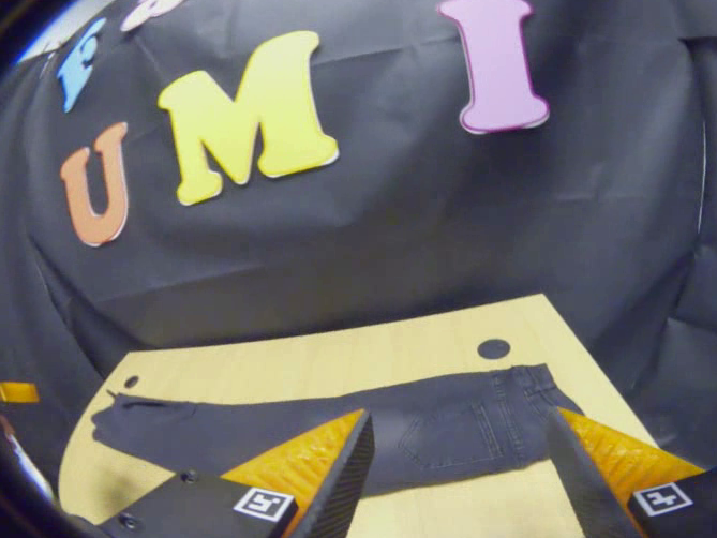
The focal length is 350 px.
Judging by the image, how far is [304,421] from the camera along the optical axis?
42.7cm

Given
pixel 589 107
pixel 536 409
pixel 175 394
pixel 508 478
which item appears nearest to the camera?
pixel 508 478

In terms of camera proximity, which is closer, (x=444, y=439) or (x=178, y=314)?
(x=444, y=439)

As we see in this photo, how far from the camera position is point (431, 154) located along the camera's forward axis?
0.543 metres

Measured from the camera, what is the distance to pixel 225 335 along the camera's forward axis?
77.8 cm

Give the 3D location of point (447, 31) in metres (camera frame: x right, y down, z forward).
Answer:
(0.114, -0.472, 0.453)

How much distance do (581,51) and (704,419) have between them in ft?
3.599

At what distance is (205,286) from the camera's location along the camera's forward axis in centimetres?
71.5

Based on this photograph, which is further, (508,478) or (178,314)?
(178,314)

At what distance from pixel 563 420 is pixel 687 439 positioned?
1.070m

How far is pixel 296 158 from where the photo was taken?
58.1 centimetres

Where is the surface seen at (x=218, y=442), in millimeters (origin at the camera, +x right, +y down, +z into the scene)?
(-222, 268, 408)

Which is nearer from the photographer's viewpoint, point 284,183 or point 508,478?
point 508,478

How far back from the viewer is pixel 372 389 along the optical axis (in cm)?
49.7

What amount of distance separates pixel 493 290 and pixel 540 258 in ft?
0.408

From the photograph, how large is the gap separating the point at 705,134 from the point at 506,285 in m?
0.603

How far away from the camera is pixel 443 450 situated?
0.332 meters

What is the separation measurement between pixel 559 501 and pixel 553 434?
230 millimetres

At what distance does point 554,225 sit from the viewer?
586mm

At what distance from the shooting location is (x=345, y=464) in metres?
0.103

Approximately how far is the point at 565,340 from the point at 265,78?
28.91 inches

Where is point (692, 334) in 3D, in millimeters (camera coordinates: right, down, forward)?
(791, 187, 523)

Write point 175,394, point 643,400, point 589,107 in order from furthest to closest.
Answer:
point 643,400 → point 175,394 → point 589,107
